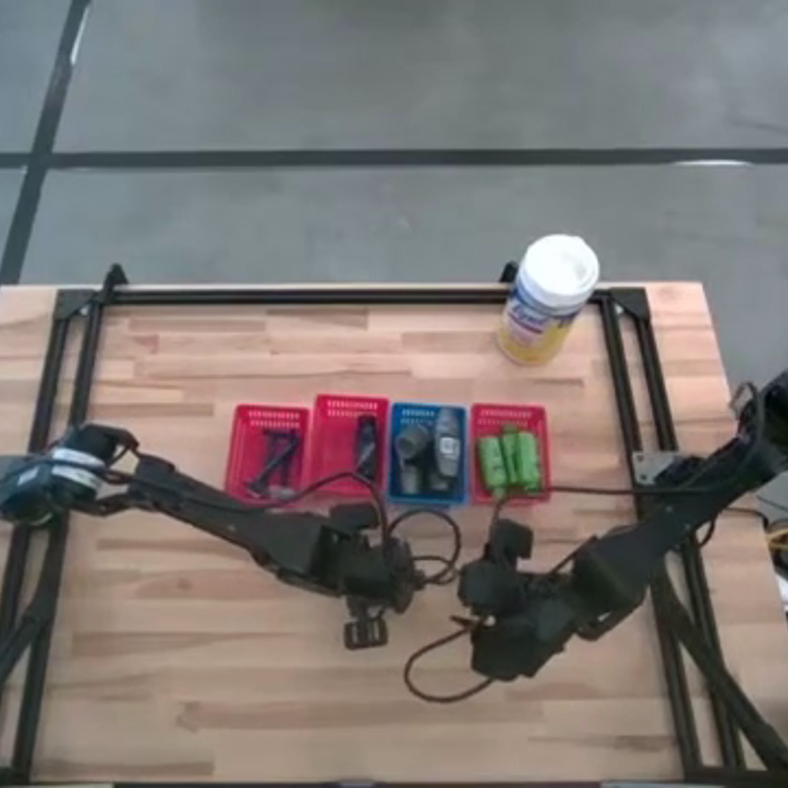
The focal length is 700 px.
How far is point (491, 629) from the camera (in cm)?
84.3
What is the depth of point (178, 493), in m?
0.704
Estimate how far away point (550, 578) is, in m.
0.740
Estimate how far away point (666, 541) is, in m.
0.686
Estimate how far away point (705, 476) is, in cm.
66.8
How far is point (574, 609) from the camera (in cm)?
72.3
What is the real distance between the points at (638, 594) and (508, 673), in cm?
20.3
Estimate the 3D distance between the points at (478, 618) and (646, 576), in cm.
18.8
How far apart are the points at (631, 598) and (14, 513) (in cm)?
75.0
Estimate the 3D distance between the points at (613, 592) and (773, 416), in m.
0.236
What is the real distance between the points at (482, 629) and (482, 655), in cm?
4.1
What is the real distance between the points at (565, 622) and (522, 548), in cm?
15.4
